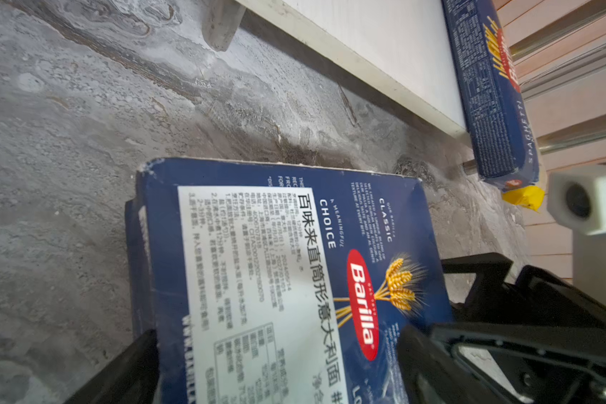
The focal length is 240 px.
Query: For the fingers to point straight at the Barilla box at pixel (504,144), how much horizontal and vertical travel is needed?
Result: For a straight-on approach to the Barilla box at pixel (504,144), shift the end effector 23.0 cm right and 2.6 cm up.
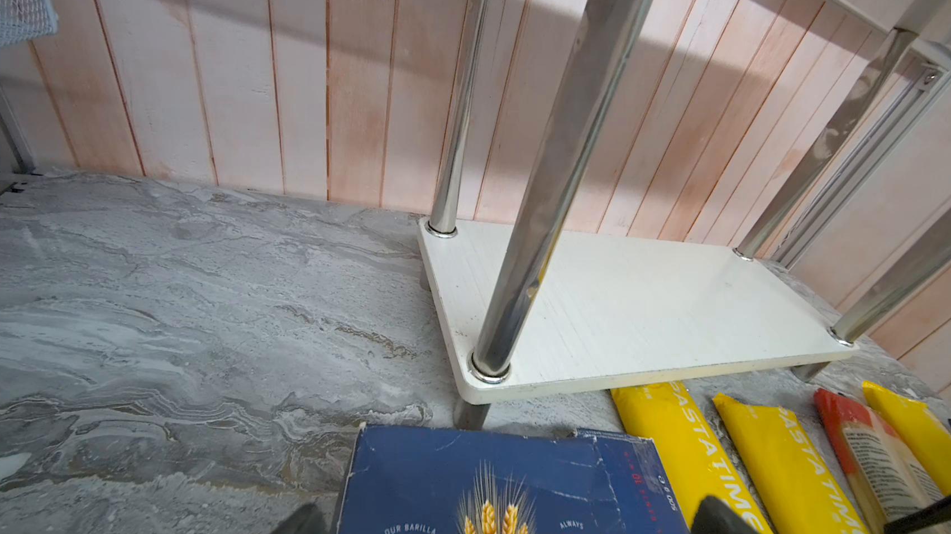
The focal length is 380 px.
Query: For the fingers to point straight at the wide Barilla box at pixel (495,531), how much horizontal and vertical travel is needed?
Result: For a straight-on approach to the wide Barilla box at pixel (495,531), shift the end effector 0.8 cm left and 7.7 cm down.
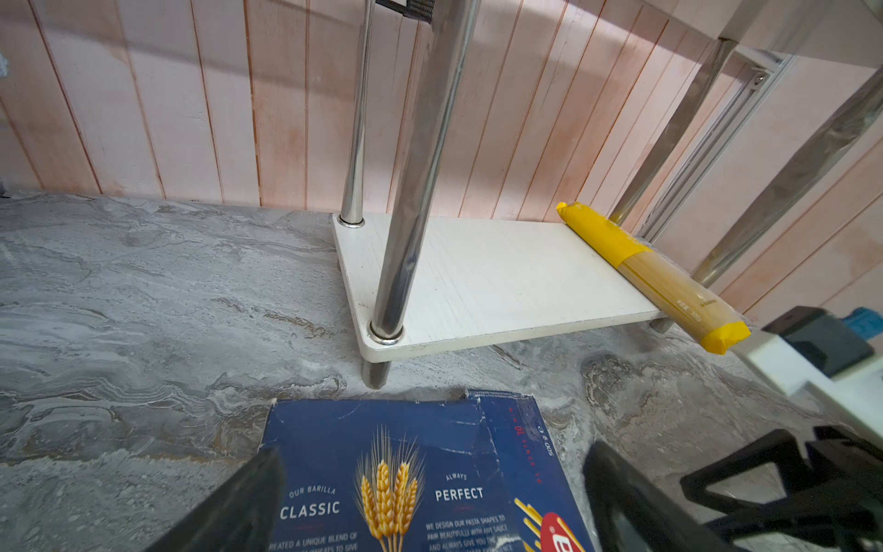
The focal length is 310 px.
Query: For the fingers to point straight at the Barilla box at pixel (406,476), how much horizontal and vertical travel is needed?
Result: For a straight-on approach to the Barilla box, shift the end effector 1.5 cm left and 7.8 cm down.
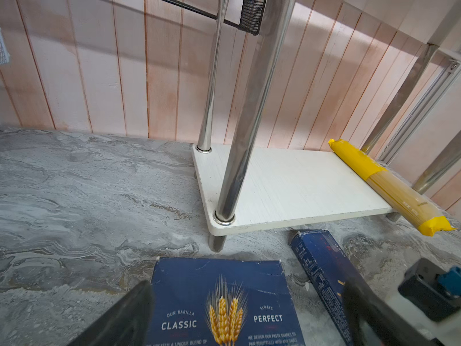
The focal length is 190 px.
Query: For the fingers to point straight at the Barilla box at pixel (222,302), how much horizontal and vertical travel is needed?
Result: For a straight-on approach to the Barilla box at pixel (222,302), shift the end effector 2.3 cm left and 8.8 cm down.
